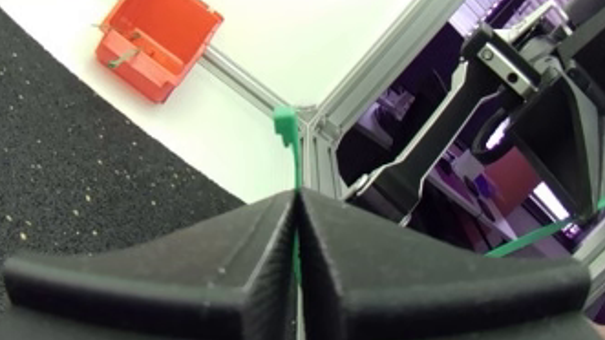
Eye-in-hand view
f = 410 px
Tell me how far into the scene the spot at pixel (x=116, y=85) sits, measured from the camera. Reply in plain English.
Its depth is about 0.551 m.
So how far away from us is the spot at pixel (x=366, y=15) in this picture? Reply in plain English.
0.814 m or so.
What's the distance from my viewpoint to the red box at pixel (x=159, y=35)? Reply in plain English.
It's 0.713 m away.
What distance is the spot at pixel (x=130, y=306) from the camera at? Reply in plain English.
0.040 m.
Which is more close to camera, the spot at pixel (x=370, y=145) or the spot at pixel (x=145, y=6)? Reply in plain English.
The spot at pixel (x=145, y=6), by the look of it.
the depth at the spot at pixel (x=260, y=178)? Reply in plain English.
I'd say 0.665 m.
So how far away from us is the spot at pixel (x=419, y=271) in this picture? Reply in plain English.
The spot at pixel (x=419, y=271) sits about 0.049 m away.
